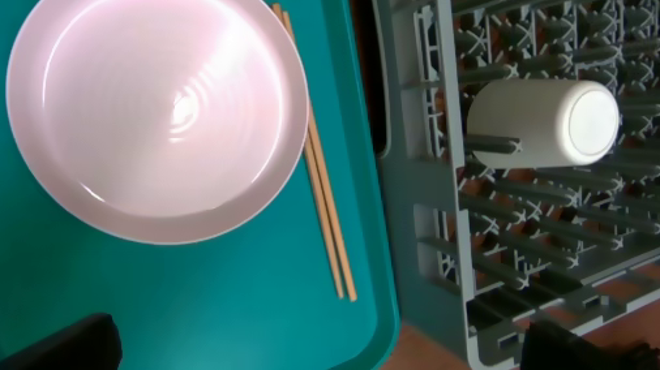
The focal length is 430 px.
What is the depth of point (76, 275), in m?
0.289
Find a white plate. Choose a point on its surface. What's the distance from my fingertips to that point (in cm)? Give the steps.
Where the fingertips would meet: at (318, 336), depth: about 9.5 cm
White plate: at (157, 87), depth: about 28.7 cm
Ahead = object depth - fingertip depth = 28.7 - 9.5 = 19.2 cm
Right of the fingertips: about -11.1 cm
Down from the fingertips: about -10.1 cm
Total distance = sqrt(ahead^2 + right^2 + down^2) = sqrt(19.2^2 + (-11.1)^2 + (-10.1)^2) = 24.4 cm
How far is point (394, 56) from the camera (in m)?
0.301
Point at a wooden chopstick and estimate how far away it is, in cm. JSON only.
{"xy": [318, 177], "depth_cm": 33.9}
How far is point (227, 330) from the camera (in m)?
0.334
